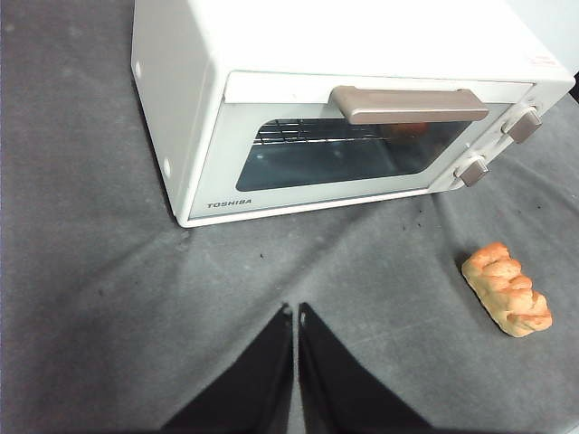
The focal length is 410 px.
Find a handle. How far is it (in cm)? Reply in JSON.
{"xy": [409, 103], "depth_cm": 28.7}
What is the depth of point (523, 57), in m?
0.372
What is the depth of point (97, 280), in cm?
33.4
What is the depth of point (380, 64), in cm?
27.6
